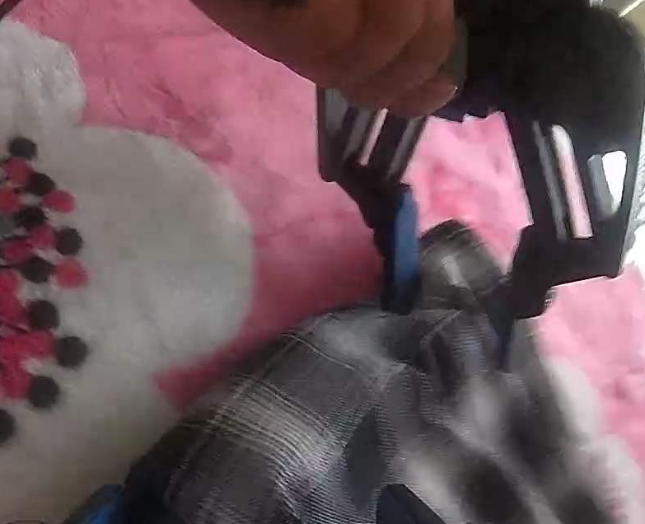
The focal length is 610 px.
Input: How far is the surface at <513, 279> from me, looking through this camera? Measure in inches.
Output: 9.4 inches
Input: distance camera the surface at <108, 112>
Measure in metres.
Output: 0.208 metres
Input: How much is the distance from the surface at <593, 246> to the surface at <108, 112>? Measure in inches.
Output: 7.0 inches
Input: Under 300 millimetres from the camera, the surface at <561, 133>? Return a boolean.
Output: true
